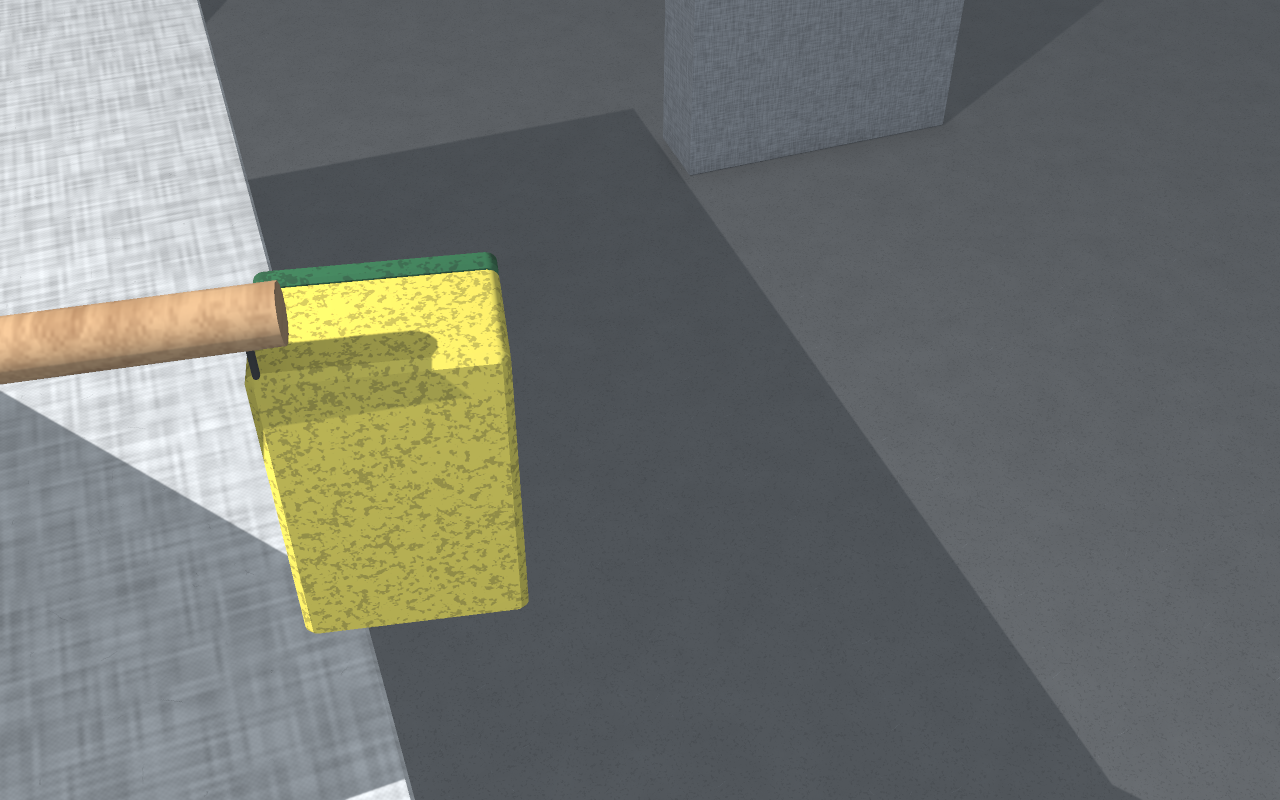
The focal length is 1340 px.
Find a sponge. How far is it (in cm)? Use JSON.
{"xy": [394, 441], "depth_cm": 29.9}
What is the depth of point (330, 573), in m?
0.325
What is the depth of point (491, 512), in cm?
32.0
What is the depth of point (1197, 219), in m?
2.281
